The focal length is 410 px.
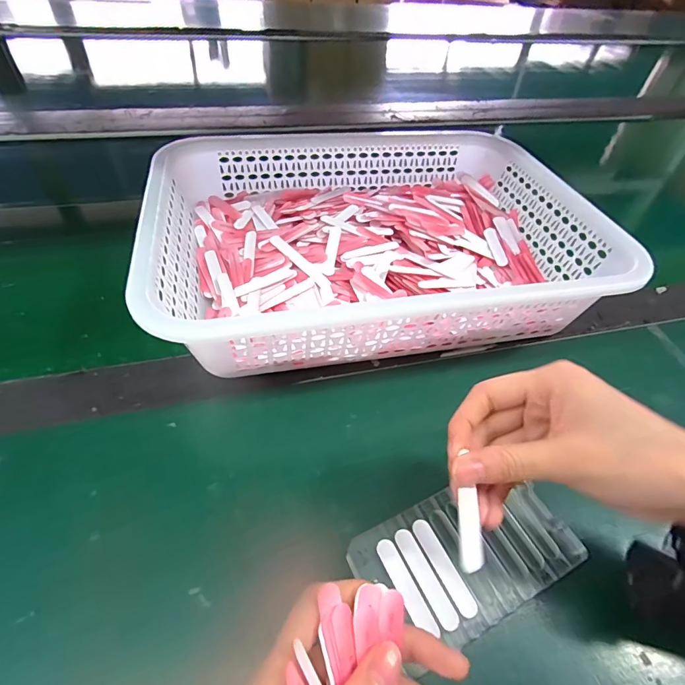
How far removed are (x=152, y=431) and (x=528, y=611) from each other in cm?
24.5

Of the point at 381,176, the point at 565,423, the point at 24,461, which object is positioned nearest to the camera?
the point at 565,423

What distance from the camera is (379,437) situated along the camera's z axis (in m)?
0.280

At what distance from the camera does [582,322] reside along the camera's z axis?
36.3 cm

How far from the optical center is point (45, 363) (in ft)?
1.003

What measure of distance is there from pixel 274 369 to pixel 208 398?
0.167 ft

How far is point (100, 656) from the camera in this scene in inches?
7.88

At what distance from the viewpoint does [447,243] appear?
0.393m

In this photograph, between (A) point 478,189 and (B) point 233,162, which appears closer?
(B) point 233,162

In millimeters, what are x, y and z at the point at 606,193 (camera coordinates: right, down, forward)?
(956, -542, 1483)

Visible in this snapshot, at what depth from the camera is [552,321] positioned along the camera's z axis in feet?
1.060

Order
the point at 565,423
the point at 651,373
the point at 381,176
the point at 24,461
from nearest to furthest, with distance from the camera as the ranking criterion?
1. the point at 565,423
2. the point at 24,461
3. the point at 651,373
4. the point at 381,176

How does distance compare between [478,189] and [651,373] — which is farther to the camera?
[478,189]

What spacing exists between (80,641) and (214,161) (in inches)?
14.74

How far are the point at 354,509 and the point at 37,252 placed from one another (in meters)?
0.369

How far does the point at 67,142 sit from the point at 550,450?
643mm

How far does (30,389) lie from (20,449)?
4.5 cm

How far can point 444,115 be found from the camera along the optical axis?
67.2 cm

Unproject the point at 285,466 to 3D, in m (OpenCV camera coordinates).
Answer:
(-0.037, 0.080, 0.263)

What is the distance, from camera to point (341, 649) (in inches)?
6.51

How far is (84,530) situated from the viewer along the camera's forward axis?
0.231 m

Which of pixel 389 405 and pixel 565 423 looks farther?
pixel 389 405

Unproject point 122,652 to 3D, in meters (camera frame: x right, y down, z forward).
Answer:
(-0.108, 0.153, 0.201)
